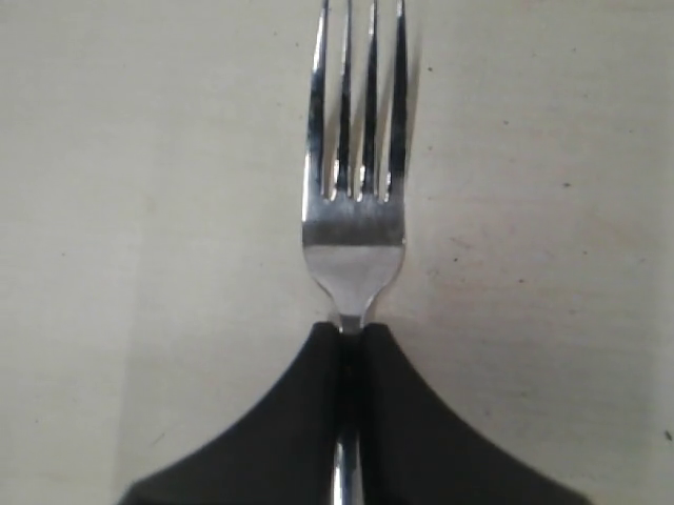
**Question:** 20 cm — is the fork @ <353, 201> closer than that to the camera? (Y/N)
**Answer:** Y.

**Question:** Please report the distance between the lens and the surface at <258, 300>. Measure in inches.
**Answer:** The camera is 5.3 in from the surface at <258, 300>.

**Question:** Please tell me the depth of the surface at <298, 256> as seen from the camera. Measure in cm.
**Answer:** Around 13.5 cm.

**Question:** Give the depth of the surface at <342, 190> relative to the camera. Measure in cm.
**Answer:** The camera is 13.0 cm from the surface at <342, 190>.

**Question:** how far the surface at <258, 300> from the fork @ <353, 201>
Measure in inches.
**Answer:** Straight line: 1.4 in.

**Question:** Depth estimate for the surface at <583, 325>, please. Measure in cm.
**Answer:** 12.0 cm, roughly.

